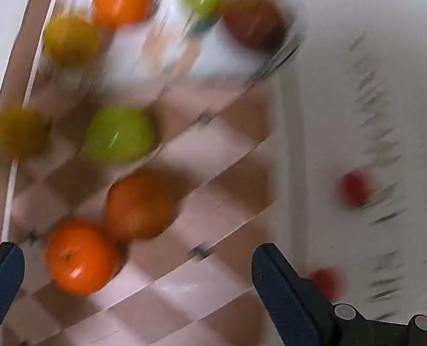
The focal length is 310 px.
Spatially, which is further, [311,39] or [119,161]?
[311,39]

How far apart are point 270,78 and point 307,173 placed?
0.317 feet

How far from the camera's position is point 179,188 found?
0.275 metres

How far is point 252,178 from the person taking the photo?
274 mm

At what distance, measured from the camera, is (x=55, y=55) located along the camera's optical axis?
26.1 centimetres

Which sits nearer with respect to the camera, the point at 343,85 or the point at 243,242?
the point at 243,242

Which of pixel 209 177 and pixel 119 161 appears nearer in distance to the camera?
pixel 119 161

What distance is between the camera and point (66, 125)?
0.972 feet

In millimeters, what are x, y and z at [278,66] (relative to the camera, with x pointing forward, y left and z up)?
(296, -68, 103)

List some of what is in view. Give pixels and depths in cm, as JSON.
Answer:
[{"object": "checked mat", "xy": [220, 171], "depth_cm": 27.7}, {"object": "yellow fruit", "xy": [23, 132], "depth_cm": 25.3}, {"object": "darker orange fruit", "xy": [140, 206], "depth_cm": 22.3}, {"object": "green apple", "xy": [120, 134], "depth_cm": 24.1}]

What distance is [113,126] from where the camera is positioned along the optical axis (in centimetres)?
24.1

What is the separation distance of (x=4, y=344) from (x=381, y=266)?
382mm

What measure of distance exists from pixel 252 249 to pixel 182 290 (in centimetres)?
6.8

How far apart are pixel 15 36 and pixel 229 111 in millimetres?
307

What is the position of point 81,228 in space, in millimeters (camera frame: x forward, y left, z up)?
(232, 103, -46)

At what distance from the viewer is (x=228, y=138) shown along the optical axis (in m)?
0.283

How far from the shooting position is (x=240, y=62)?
0.289m

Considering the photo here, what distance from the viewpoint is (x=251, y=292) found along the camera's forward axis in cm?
25.2
